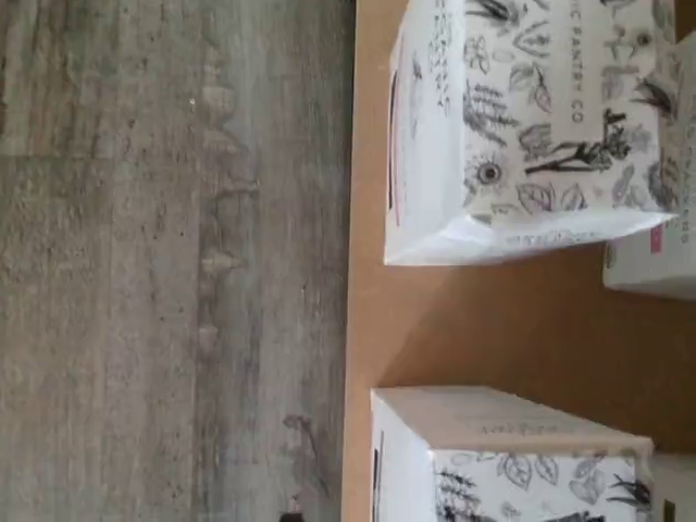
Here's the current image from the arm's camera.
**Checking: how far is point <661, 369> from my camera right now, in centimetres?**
approximately 37.1 centimetres

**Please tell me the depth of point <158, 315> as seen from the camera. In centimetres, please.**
approximately 42.0 centimetres

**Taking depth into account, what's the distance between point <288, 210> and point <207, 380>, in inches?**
approximately 4.8 inches

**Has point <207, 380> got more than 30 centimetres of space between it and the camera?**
yes

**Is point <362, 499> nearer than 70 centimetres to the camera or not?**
yes

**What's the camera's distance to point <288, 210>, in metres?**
approximately 0.435 metres

